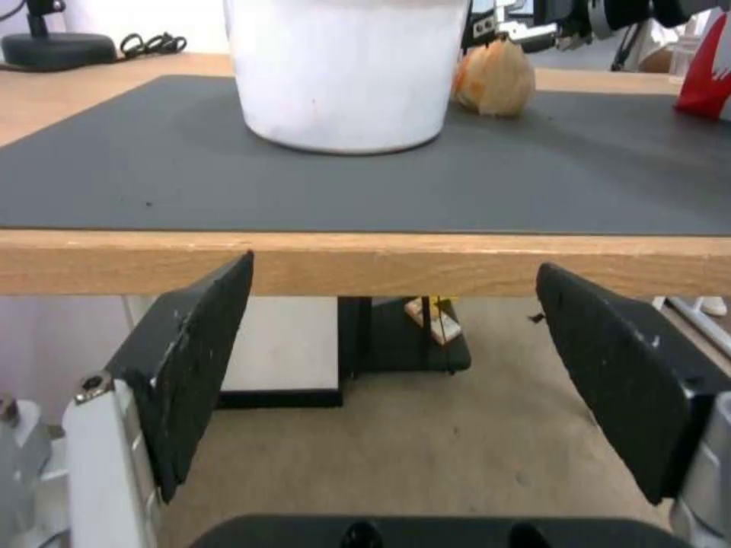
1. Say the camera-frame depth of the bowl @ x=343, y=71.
That's 265 millimetres.
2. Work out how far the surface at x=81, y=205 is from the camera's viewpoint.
Depth: 222 millimetres.
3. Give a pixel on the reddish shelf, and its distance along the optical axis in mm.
I don't see a reddish shelf.
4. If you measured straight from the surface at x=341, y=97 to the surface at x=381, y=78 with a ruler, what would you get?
That's roughly 31 millimetres.
